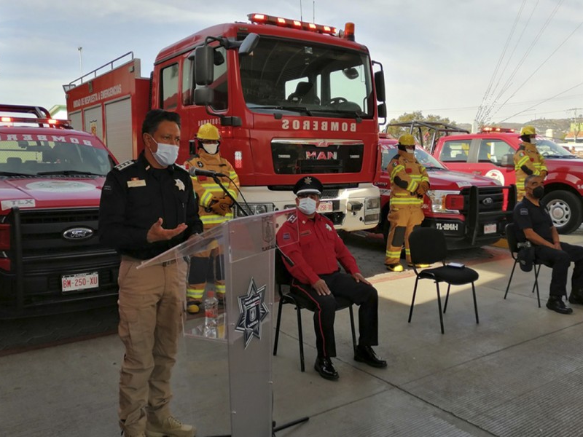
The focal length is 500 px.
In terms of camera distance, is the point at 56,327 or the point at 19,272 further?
the point at 56,327

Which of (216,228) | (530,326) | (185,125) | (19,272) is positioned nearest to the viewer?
(216,228)

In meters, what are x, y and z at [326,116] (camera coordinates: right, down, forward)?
(0.43, -1.25, 6.17)

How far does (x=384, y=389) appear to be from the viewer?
355cm

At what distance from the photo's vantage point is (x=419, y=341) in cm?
448

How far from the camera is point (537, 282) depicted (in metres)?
5.79

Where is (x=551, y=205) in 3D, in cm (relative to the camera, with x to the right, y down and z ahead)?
(518, -27, 995)

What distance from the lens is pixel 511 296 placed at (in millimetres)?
5818

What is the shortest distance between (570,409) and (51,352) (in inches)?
154

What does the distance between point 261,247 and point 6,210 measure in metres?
2.55

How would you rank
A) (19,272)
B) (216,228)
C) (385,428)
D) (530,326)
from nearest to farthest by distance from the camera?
1. (216,228)
2. (385,428)
3. (19,272)
4. (530,326)

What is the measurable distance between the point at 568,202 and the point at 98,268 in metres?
8.90

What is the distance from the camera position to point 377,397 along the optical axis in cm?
343

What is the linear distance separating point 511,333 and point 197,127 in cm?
399

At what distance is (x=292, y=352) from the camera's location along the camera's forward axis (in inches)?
167

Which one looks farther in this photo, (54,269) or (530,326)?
(530,326)

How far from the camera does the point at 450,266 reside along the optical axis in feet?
16.5

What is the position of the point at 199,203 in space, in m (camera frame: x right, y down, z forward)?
(-0.95, -0.15, 5.20)

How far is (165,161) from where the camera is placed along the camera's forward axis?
2.64 m

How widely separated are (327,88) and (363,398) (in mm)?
4147

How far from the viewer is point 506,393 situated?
11.4 feet

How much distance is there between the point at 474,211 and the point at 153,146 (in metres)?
5.72

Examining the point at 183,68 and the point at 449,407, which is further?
the point at 183,68
